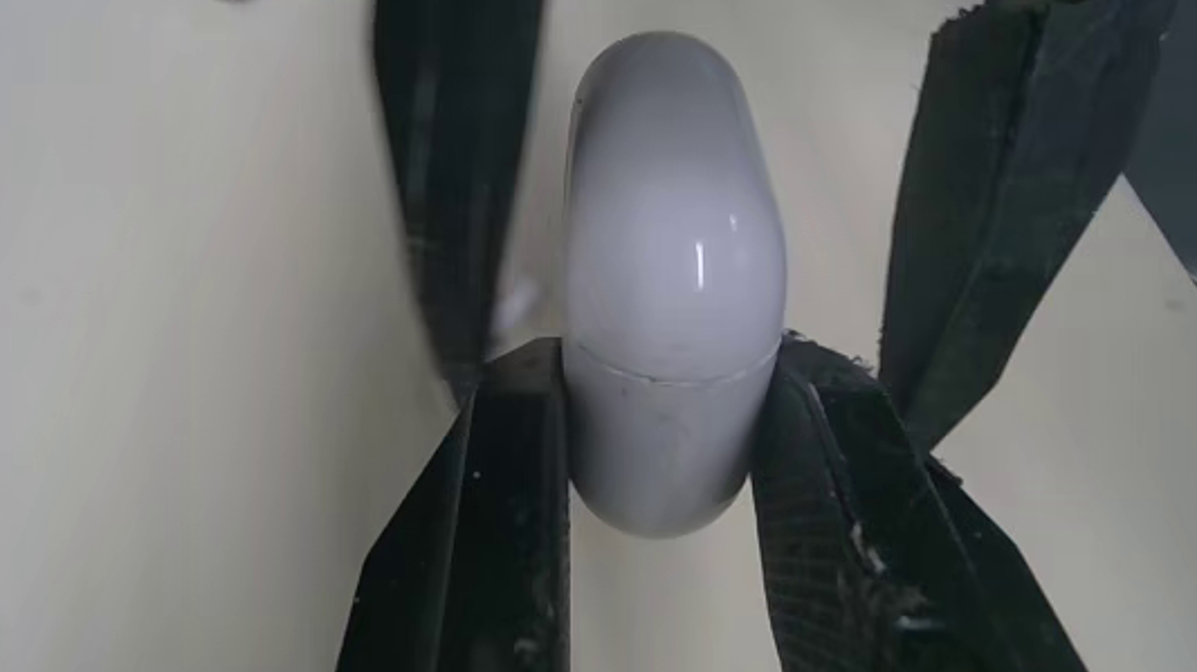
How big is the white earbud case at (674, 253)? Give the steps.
Actual size ≈ 5.2 cm
Edge pixels: (669, 536), (679, 35)
Size in the image = sqrt((679 - 669)^2 + (536 - 35)^2) = 501 px
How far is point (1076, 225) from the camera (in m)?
0.085
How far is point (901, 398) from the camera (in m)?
0.092
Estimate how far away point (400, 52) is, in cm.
8.6
